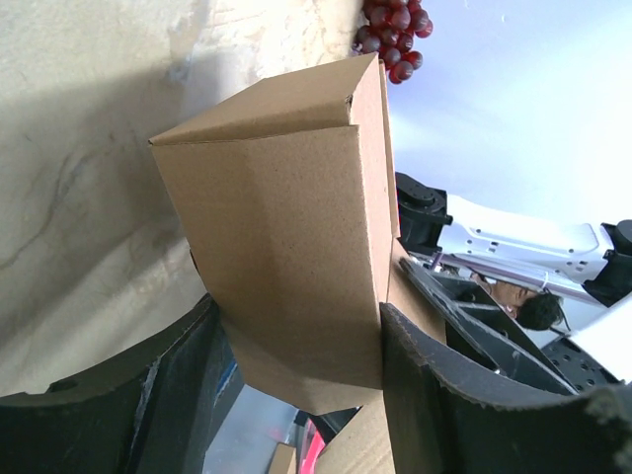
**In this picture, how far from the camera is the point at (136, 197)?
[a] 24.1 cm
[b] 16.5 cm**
[b]

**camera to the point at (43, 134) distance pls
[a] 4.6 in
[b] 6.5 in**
[a]

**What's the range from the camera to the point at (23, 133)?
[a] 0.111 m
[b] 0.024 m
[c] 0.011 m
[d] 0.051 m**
[a]

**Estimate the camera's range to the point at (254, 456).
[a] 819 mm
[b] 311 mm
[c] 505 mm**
[c]

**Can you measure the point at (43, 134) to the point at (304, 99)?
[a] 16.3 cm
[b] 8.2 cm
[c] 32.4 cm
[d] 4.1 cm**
[b]

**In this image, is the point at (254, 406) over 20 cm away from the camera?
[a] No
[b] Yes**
[b]

